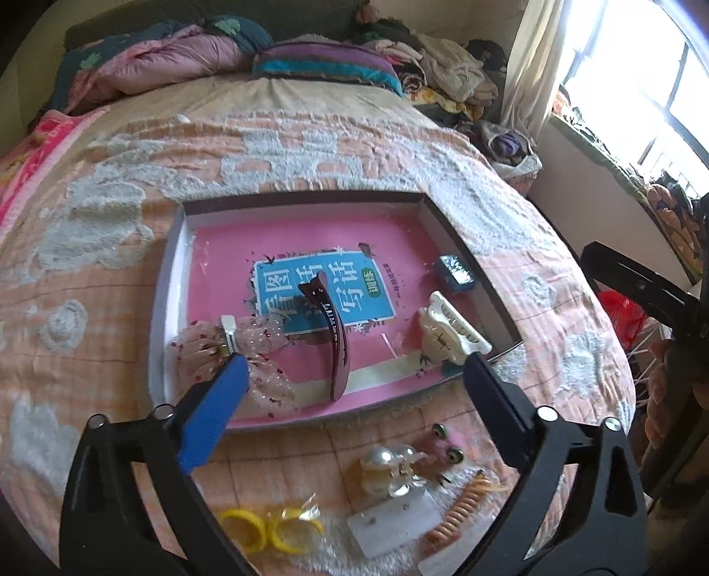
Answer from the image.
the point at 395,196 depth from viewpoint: 33.0 centimeters.
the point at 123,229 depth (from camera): 23.9 centimeters.
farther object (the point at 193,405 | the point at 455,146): The point at 455,146.
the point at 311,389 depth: 19.4 centimeters.
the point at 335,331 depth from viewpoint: 20.6 centimeters.
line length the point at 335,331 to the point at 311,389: 4.9 centimeters.
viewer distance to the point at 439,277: 29.4 centimeters.
